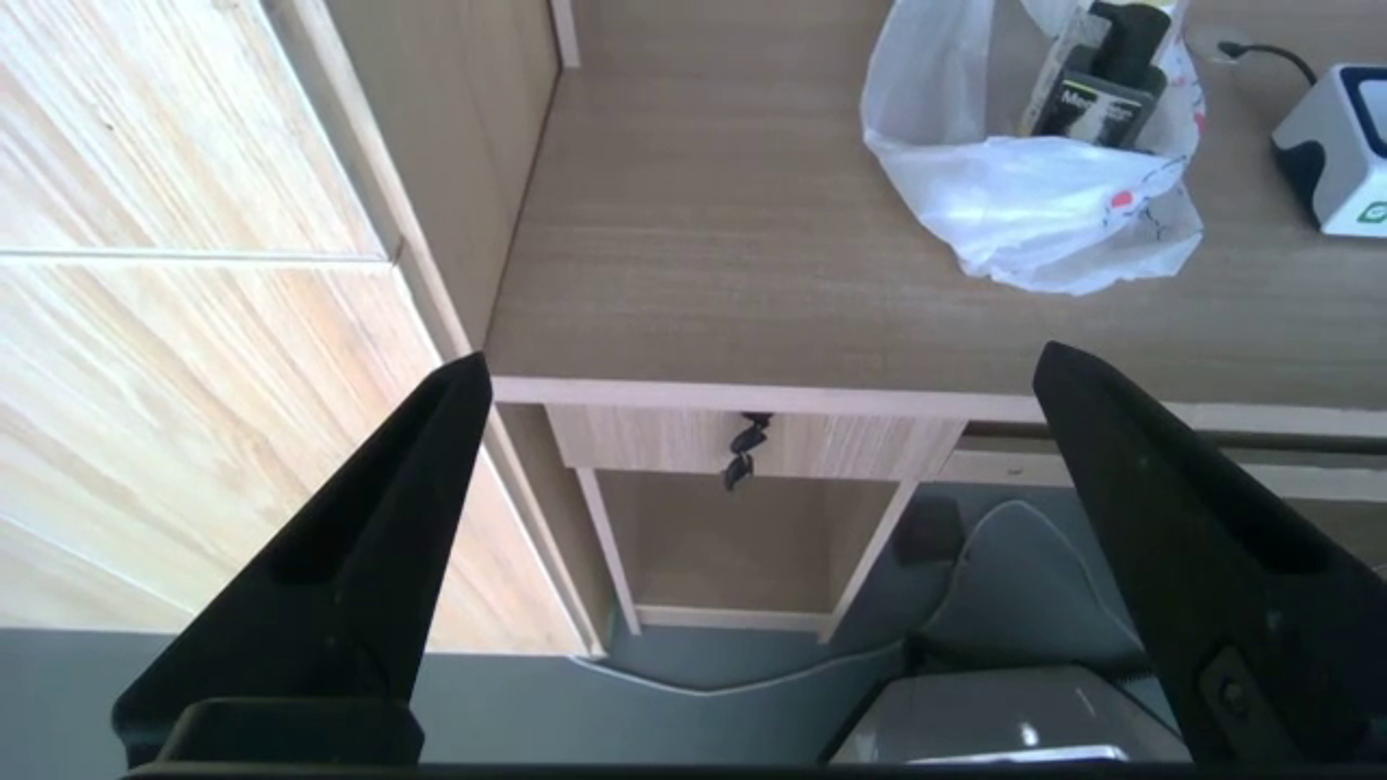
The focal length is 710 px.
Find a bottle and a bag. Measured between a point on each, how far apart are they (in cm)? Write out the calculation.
Bottle: at (1110, 85), depth ≈ 45.0 cm
Bag: at (1063, 215), depth ≈ 43.6 cm
Gap across the image ≈ 9.5 cm
Depth gap = 45.0 − 43.6 = 1.4 cm
Total distance = √(gap across the image² + depth gap²) = √(9.5² + 1.4²) = 9.6 cm
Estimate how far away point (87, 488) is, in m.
0.572
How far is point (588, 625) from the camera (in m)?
0.923
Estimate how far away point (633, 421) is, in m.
0.500
